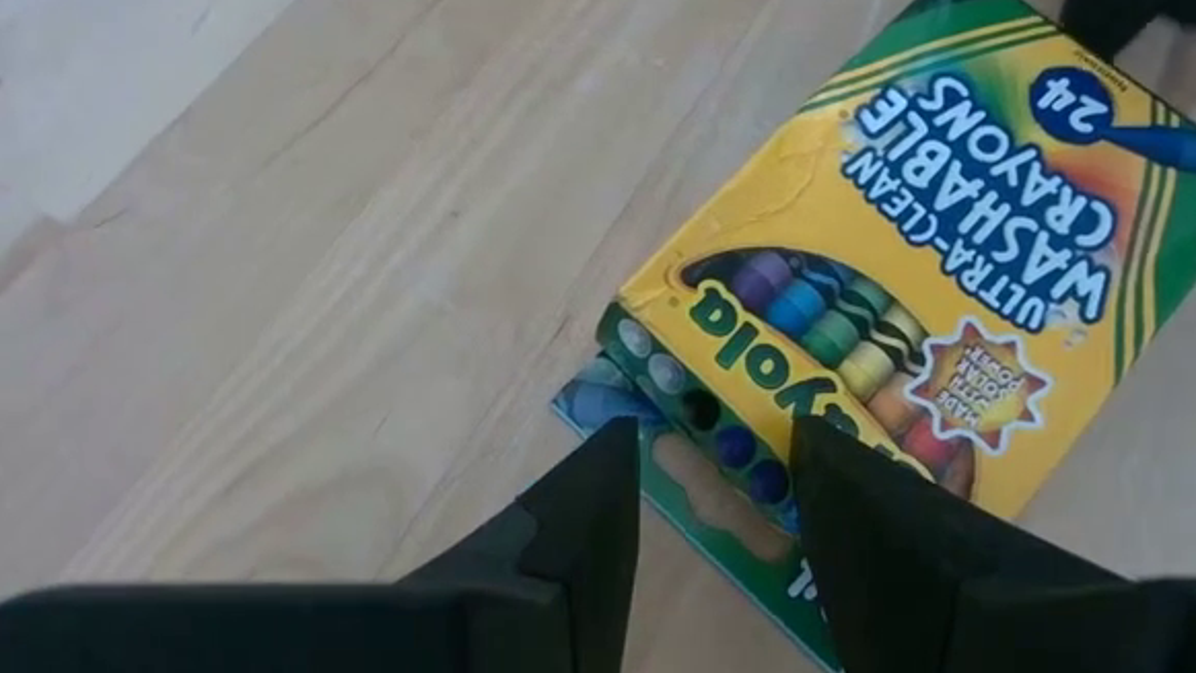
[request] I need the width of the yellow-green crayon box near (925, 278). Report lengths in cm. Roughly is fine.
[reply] Looks like 7 centimeters.
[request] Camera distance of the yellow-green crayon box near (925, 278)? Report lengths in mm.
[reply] Estimated at 118 millimeters.
